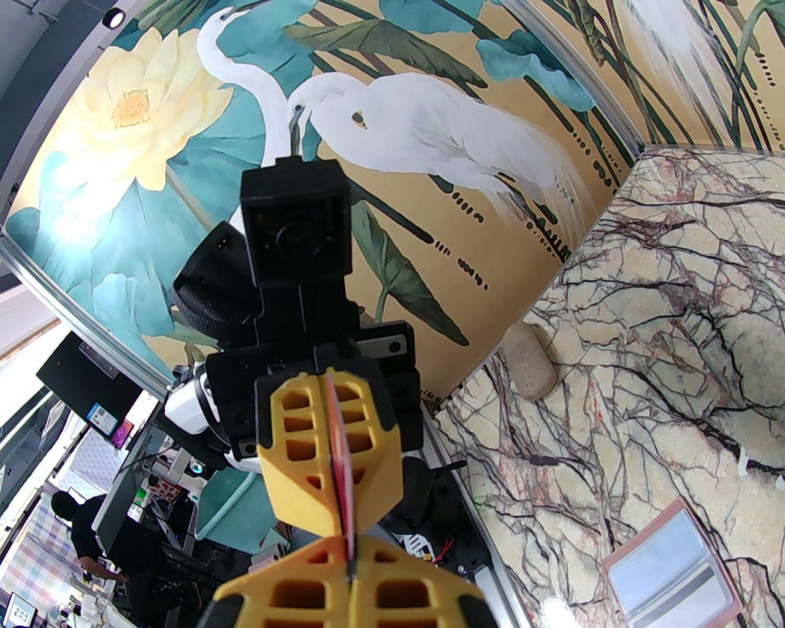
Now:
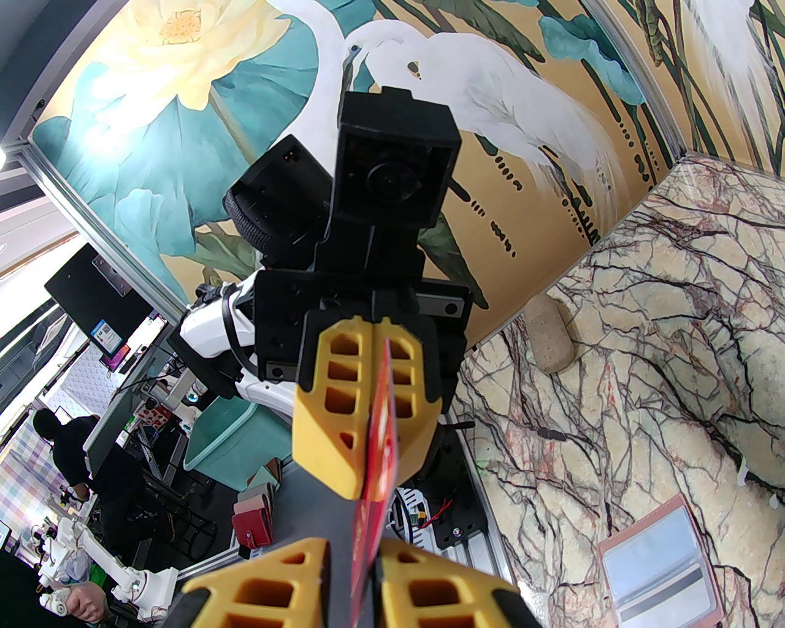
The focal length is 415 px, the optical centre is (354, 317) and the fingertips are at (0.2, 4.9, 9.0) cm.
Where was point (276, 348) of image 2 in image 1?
[242, 424]
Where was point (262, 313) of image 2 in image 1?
[219, 393]
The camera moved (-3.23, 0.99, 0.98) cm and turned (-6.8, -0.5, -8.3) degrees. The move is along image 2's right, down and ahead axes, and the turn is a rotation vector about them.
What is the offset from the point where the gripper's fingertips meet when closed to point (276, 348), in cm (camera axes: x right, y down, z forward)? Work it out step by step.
Same point in image 1: (242, 424)
Lens distortion: too large to triangulate
Estimated depth ~ 19.4 cm
Right of the camera = (x - centre x) * depth / focal length = (276 - 354) * 19.4 / 415 = -3.6 cm
Down from the camera = (y - centre y) * depth / focal length = (348 - 317) * 19.4 / 415 = 1.4 cm
Offset = (right, down, depth) - fingertips = (-3.6, 1.4, 19.4) - (0.2, 4.9, 9.0) = (-3.8, -3.5, 10.4) cm
Between the fingers? no
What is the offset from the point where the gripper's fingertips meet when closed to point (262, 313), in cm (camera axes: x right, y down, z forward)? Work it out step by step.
Same point in image 1: (219, 393)
Lens distortion: too large to triangulate
Estimated depth ~ 18.3 cm
Right of the camera = (x - centre x) * depth / focal length = (262 - 354) * 18.3 / 415 = -4.1 cm
Down from the camera = (y - centre y) * depth / focal length = (313 - 317) * 18.3 / 415 = -0.2 cm
Offset = (right, down, depth) - fingertips = (-4.1, -0.2, 18.3) - (0.2, 4.9, 9.0) = (-4.3, -5.1, 9.3) cm
Between the fingers? no
